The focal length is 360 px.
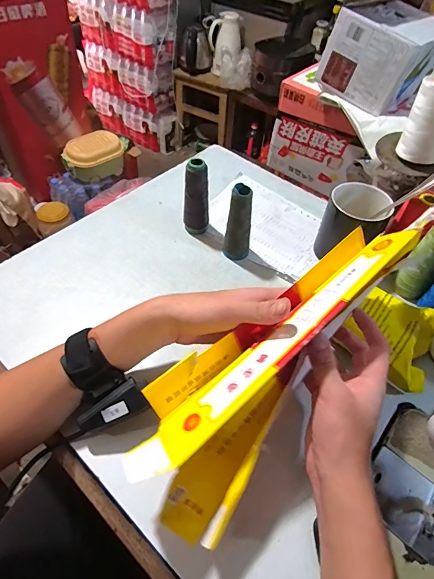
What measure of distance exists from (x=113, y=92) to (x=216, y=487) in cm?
226.6

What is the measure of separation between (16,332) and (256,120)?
5.700 feet

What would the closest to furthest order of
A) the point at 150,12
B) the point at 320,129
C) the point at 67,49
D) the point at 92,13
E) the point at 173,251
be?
the point at 173,251, the point at 320,129, the point at 67,49, the point at 150,12, the point at 92,13

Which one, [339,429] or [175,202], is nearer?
[339,429]

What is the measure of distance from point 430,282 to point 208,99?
1758 mm

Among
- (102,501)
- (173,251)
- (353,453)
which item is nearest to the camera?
(353,453)

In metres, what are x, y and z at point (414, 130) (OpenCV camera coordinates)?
(0.284, -0.229, 0.518)

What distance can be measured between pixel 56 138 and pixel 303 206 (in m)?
1.195

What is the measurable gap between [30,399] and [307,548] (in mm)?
276

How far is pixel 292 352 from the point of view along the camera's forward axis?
285 millimetres

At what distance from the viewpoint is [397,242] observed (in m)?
0.321

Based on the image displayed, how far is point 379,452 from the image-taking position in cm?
35.8

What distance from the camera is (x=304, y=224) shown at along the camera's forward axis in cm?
58.0

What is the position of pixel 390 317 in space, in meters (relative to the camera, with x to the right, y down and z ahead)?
(0.197, 0.031, 0.409)

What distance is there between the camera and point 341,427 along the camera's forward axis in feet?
0.939

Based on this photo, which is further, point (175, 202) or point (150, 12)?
point (150, 12)

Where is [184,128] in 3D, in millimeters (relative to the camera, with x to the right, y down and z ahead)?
(-183, -900, 2015)

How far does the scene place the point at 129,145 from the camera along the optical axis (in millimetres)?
1566

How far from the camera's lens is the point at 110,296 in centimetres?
46.6

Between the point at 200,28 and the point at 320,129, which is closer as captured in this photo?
the point at 320,129

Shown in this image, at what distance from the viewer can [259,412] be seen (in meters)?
0.319

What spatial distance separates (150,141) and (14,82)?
85.3 centimetres

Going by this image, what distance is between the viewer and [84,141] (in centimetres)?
143.8
